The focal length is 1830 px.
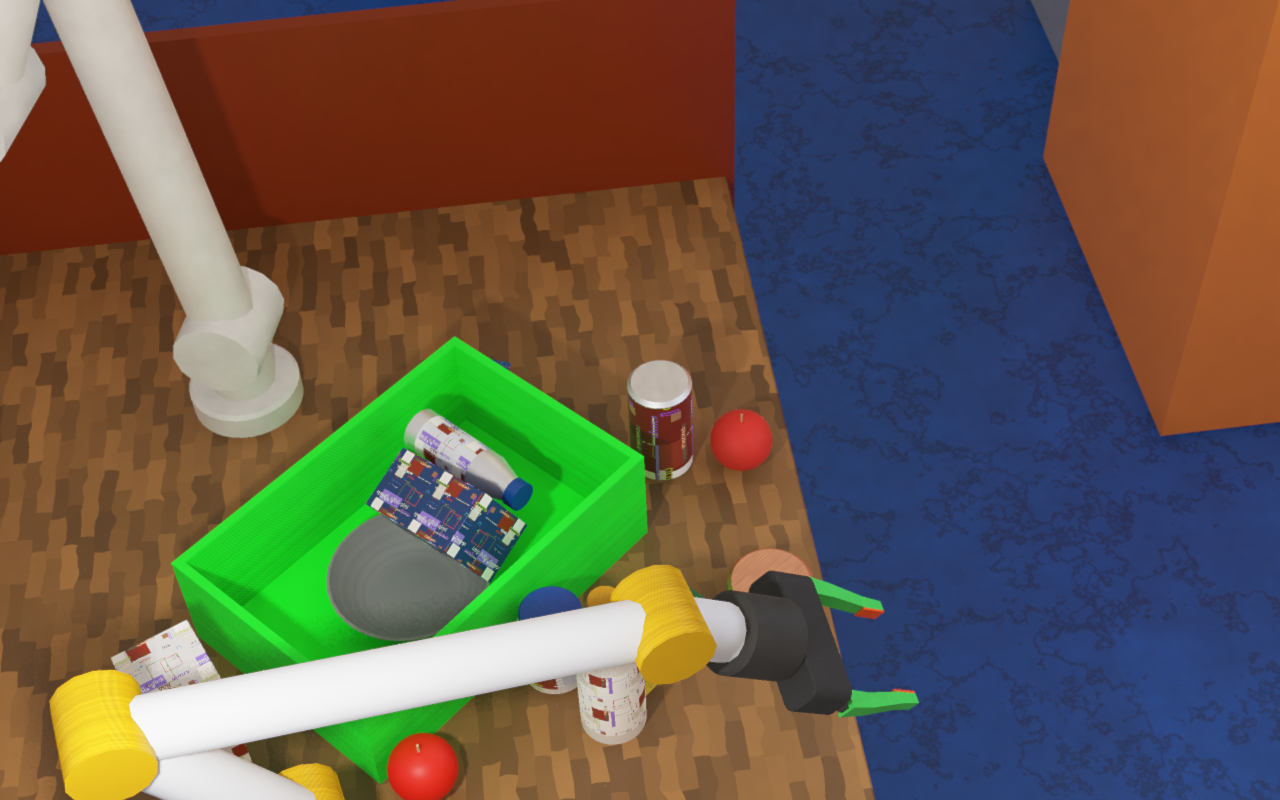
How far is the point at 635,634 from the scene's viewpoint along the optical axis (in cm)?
143.9

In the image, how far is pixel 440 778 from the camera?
164.2cm

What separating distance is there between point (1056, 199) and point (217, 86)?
1654mm

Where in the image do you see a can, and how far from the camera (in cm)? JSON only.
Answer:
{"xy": [661, 418], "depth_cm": 184.5}

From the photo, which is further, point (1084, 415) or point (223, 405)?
point (1084, 415)

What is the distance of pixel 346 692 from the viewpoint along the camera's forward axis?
53.53 inches

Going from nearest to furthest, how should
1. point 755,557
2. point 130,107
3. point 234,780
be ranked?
1. point 234,780
2. point 130,107
3. point 755,557

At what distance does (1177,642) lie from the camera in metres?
2.57

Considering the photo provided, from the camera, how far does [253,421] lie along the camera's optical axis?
1.96m

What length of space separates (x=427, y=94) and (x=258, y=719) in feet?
3.13

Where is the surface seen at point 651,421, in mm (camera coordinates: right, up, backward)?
(12, -22, -1850)

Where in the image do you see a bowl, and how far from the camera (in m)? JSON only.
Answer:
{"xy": [396, 583], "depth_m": 1.836}

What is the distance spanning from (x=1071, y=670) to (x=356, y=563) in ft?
3.77

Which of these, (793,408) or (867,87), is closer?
(793,408)

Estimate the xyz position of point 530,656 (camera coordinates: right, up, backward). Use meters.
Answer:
(-0.084, -0.197, -1.409)

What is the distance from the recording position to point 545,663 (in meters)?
1.41

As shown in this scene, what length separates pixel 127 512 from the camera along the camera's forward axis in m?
1.92

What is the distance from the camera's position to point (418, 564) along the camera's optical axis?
1851 mm

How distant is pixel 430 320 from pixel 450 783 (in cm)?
62.4
